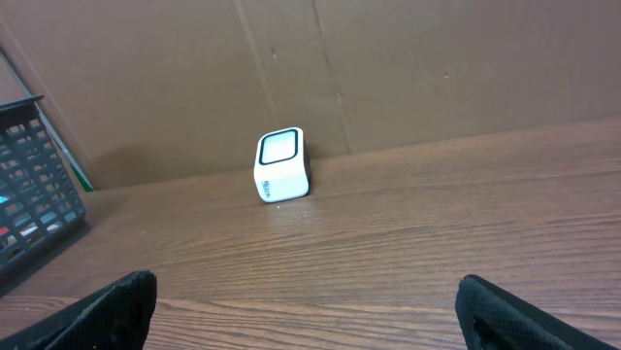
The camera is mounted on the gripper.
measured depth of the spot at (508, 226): 35 centimeters
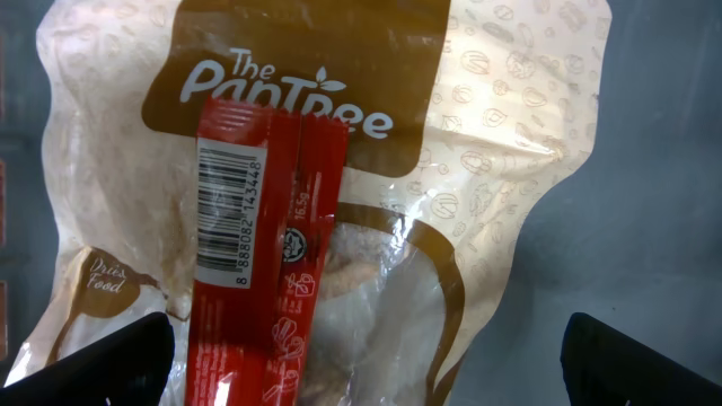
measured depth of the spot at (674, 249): 11 centimeters
